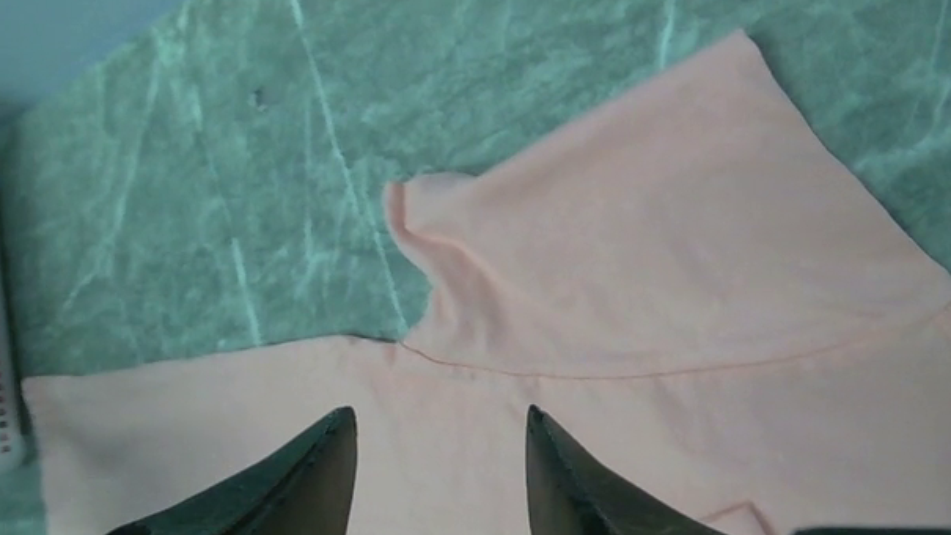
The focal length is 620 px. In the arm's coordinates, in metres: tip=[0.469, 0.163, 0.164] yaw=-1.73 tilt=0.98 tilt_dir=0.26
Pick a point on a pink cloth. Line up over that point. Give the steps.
Pink cloth: pixel (673, 276)
Spot straight below the gripper: (623, 385)
Error right in the image ~ 0.022 m
Error up in the image ~ 0.047 m
Image right, in the arm's axes = (cos(yaw), sin(yaw)) = (cos(-1.73), sin(-1.73)) = (-0.159, -0.987)
Image up, in the arm's axes = (-sin(yaw), cos(yaw)) = (0.987, -0.159)
Move = error right * image right + error up * image up = 0.022 * (-0.159, -0.987) + 0.047 * (0.987, -0.159) = (0.043, -0.029) m
New position = tip + move = (0.469, 0.163) + (0.043, -0.029) = (0.512, 0.134) m
Distance to move = sqrt(0.043**2 + (-0.029)**2) = 0.052 m
Already lined up (within 0.02 m)? 0.052 >= 0.02, so no
